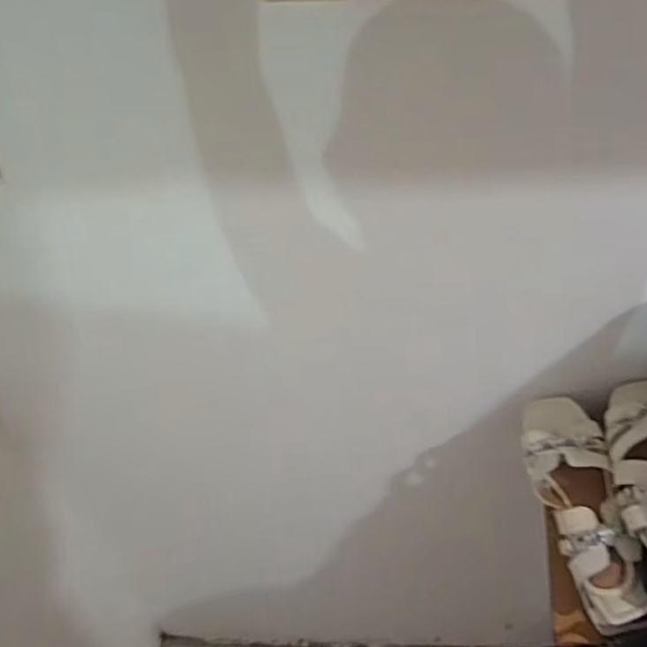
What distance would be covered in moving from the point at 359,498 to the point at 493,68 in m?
0.659

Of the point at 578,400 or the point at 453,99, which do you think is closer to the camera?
the point at 453,99

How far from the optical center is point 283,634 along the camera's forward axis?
1.503 metres

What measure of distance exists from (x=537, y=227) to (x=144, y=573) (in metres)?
0.808

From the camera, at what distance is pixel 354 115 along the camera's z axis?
63.4cm

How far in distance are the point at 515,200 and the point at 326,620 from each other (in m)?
1.082

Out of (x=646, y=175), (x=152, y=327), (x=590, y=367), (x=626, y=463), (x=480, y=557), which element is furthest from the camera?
(x=480, y=557)

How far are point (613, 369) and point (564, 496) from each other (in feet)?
0.537

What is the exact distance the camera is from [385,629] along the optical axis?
1.421m

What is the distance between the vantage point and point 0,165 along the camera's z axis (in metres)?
0.744

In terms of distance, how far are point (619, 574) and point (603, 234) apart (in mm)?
351

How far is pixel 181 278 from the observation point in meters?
0.897

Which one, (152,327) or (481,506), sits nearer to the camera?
(152,327)

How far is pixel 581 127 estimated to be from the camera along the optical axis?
2.004 feet

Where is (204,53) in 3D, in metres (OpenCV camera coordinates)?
(-0.102, -0.239, 0.614)

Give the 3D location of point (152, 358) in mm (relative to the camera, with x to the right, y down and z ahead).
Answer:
(-225, 44, 969)

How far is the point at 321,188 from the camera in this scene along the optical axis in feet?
2.261

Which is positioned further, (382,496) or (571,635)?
(382,496)

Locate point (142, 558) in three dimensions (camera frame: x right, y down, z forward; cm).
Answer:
(-26.9, 35.7, 110.6)

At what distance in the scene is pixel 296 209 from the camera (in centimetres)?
71.7

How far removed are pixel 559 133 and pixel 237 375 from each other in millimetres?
557

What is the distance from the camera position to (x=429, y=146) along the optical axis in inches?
26.17

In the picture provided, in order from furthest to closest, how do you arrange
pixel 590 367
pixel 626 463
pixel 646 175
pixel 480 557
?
pixel 480 557, pixel 590 367, pixel 626 463, pixel 646 175
